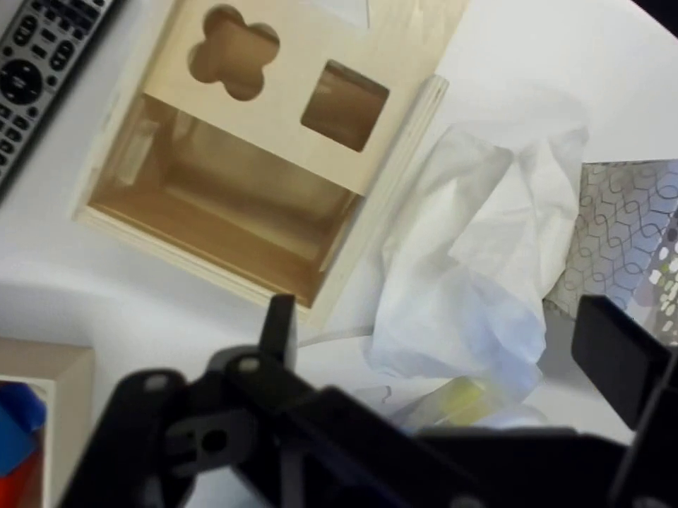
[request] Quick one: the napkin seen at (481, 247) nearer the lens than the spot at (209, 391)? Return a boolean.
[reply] false
